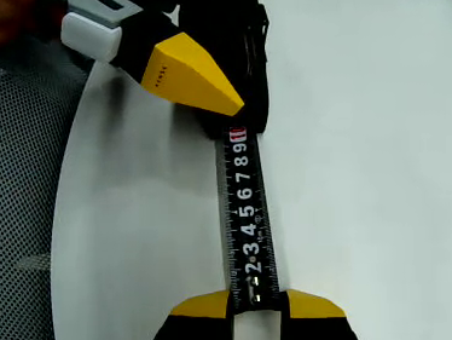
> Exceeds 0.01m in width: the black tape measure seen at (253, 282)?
Yes
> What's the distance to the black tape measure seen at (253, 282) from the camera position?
About 10.8cm
